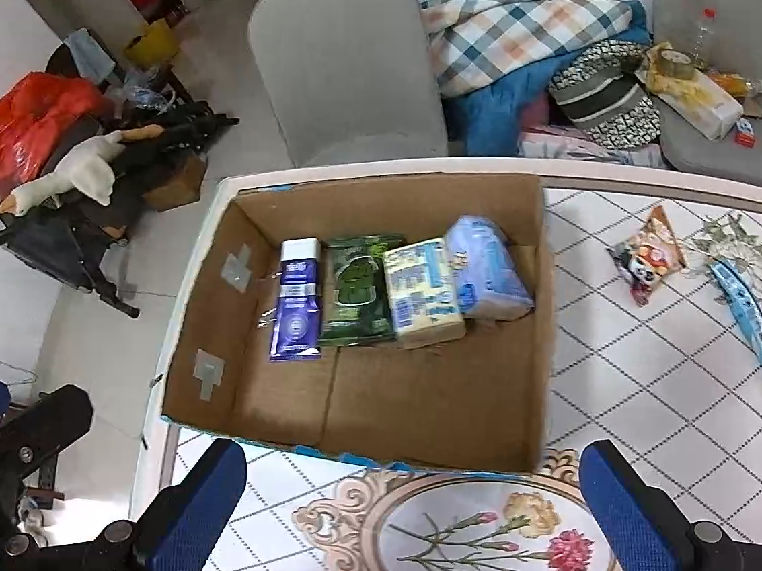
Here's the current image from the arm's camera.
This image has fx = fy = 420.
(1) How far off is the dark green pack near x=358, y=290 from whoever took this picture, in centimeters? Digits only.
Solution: 40.8
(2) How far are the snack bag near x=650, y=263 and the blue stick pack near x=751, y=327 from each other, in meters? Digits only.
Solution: 0.142
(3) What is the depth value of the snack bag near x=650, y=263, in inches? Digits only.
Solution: 14.2
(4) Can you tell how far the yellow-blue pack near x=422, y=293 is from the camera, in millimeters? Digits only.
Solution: 383
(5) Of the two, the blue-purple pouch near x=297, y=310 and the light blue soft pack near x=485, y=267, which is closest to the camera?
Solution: light blue soft pack
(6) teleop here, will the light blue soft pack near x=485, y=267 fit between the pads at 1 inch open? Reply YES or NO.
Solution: NO
